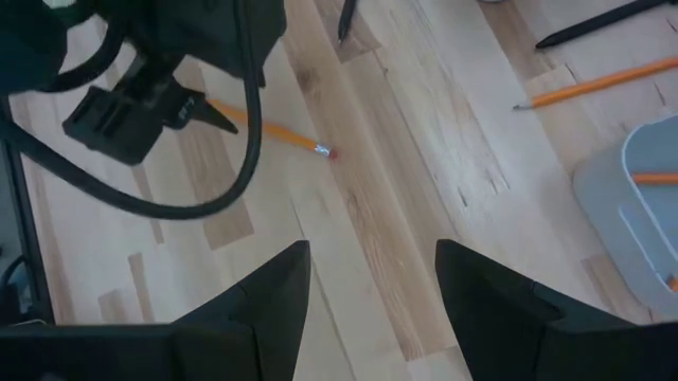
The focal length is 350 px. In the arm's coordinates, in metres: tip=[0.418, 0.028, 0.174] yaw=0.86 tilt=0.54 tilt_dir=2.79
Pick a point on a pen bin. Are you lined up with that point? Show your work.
Pen bin: at (631, 211)
Spot straight below the gripper: (397, 245)
Gap right in the picture ≈ 0.141 m
Gap up in the picture ≈ 0.021 m
Picture right, in the arm's axes = (cos(yaw), sin(yaw)) = (cos(0.86), sin(0.86)) = (0.652, 0.758)
Picture up, in the arm's axes = (-sin(yaw), cos(yaw)) = (-0.758, 0.652)
Move = gap right × picture right + gap up × picture up = 0.141 × (0.652, 0.758) + 0.021 × (-0.758, 0.652) = (0.076, 0.121) m
Goal = tip + move = (0.418, 0.028) + (0.076, 0.121) = (0.494, 0.149) m
Distance to move = √(0.076² + 0.121²) = 0.143 m
Lined up (within 0.02 m)? 0.143 ≥ 0.02, so no
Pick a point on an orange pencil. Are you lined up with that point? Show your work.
Orange pencil: at (643, 179)
Spot straight below the gripper: (397, 245)
Gap right in the picture ≈ 0.183 m
Gap up in the picture ≈ 0.049 m
Picture right, in the arm's axes = (cos(yaw), sin(yaw)) = (cos(0.86), sin(0.86)) = (0.652, 0.758)
Picture up, in the arm's axes = (-sin(yaw), cos(yaw)) = (-0.758, 0.652)
Move = gap right × picture right + gap up × picture up = 0.183 × (0.652, 0.758) + 0.049 × (-0.758, 0.652) = (0.082, 0.171) m
Goal = tip + move = (0.418, 0.028) + (0.082, 0.171) = (0.500, 0.199) m
Distance to move = √(0.082² + 0.171²) = 0.190 m
Lined up (within 0.02 m)? 0.190 ≥ 0.02, so no
